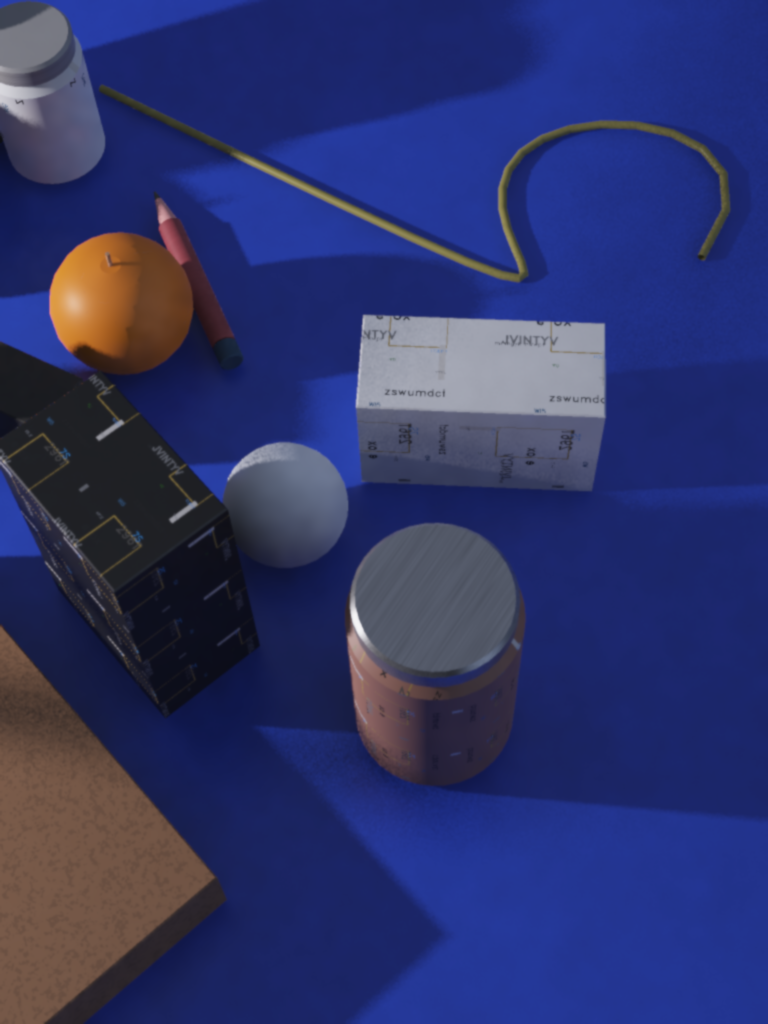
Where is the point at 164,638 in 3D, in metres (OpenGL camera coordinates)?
(-0.105, -0.060, -0.772)

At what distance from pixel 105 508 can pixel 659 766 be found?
1.023ft

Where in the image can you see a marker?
(199, 288)

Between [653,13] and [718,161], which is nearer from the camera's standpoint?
[718,161]

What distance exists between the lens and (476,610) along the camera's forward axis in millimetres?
708

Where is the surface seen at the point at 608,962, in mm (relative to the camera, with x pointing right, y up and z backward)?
(108, -217, -779)

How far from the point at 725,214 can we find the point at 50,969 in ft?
1.904

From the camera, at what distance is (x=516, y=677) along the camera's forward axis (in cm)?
75.7

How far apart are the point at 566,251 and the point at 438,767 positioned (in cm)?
34.7

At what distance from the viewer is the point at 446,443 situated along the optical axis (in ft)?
2.825

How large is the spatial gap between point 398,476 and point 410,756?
0.586ft

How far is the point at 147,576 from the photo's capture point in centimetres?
71.5

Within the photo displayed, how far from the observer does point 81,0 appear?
108.1cm

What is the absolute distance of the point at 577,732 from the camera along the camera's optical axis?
2.735ft

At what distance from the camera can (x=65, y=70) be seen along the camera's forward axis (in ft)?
3.078

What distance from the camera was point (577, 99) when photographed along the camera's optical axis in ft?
3.381

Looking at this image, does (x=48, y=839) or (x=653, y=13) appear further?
(x=653, y=13)
